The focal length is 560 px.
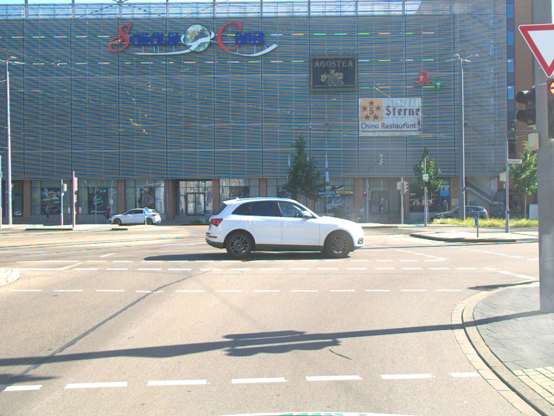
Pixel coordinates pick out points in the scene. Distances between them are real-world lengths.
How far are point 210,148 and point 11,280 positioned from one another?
52956mm

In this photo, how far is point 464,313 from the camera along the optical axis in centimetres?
821

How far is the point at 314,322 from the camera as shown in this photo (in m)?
7.50

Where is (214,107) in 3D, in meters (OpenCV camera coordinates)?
(-7.06, -10.71, 62.94)

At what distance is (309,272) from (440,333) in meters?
5.66

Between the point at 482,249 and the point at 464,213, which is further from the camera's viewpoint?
the point at 464,213

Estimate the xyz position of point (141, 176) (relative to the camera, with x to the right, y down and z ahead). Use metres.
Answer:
(-15.24, -3.39, 63.28)

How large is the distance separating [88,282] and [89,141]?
2215 inches

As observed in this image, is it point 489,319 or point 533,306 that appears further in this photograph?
point 533,306

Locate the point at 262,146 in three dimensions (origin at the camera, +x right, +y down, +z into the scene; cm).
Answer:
(-157, -652, 6271)

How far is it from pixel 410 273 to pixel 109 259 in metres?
7.91

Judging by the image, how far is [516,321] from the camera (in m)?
7.33

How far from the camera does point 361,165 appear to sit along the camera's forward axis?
62239 millimetres

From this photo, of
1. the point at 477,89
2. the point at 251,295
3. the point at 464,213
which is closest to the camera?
the point at 251,295

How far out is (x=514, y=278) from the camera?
11769 mm

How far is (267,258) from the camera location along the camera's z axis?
15.4 m

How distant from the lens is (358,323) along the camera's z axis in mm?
7435

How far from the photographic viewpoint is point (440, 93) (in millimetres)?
61677

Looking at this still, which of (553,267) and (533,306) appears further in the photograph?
(553,267)

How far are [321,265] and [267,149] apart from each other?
4939 centimetres

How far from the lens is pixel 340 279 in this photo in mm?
11565

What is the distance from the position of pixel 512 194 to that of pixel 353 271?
2397 inches

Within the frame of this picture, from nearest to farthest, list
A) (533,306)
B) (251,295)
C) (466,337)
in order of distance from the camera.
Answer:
(466,337), (533,306), (251,295)
